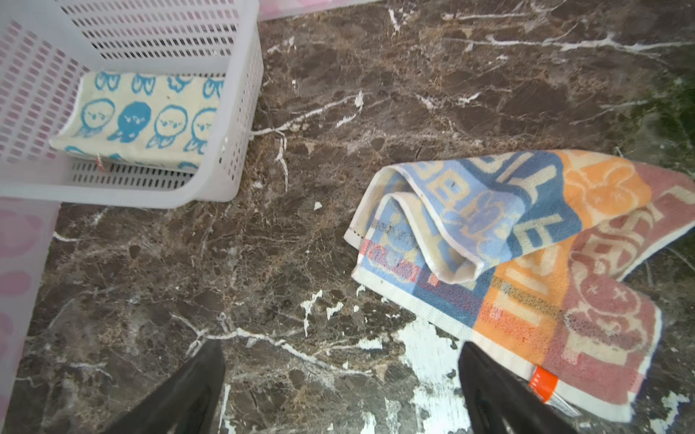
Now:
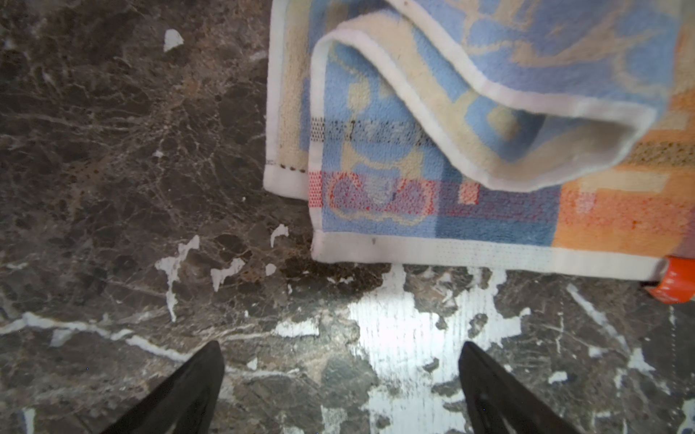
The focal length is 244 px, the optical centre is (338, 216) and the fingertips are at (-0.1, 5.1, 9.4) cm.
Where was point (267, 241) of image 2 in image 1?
[354, 293]
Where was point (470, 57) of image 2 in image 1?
[442, 222]
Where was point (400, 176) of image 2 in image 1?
[403, 258]
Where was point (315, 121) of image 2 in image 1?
[375, 220]
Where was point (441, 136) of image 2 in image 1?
[424, 248]
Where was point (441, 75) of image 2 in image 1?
[429, 224]
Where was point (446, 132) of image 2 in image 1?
[427, 247]
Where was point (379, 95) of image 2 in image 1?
[403, 221]
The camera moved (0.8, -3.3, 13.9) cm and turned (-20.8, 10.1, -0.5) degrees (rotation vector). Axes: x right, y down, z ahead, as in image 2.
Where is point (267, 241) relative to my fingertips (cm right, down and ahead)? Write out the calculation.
Match in image 1: (354, 293)
Lens distortion: small
Without the rotation = (354, 293) rotated by (20.8, -10.1, 0.5) degrees = (310, 202)
Shift in x = 310 - 267 = 43 px
Pixels from centre = 310 - 338 = -28 px
Depth = (focal length * move right - pixels from centre * move ahead) / shift = (244 * 0.8 - (-28) * 13.9) / 43 = (195.2 - (-389.2)) / 43 = 584.4 / 43 = 13.6 cm
Right of the camera = (x - centre x) * depth / focal length = (267 - 338) * 13.6 / 244 = -4.0 cm
Down from the camera = (y - centre y) * depth / focal length = (241 - 216) * 13.6 / 244 = 1.4 cm
From the fingertips = (right, down, depth) - fingertips = (-4.0, 1.4, 13.6) - (-0.1, 5.1, 9.4) = (-3.9, -3.7, 4.2) cm
Would the fingertips close on that exact spot? no
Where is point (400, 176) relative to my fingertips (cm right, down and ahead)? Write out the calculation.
Match in image 1: (403, 258)
Lens distortion: small, but non-square pixels can throw off triangulation
Depth by eye: about 12.1 cm
Right of the camera = (x - centre x) * depth / focal length = (400 - 338) * 12.1 / 244 = 3.1 cm
Down from the camera = (y - centre y) * depth / focal length = (176 - 216) * 12.1 / 244 = -2.0 cm
From the fingertips = (right, down, depth) - fingertips = (3.1, -2.0, 12.1) - (-0.1, 5.1, 9.4) = (3.2, -7.1, 2.7) cm
Would the fingertips close on that exact spot? no
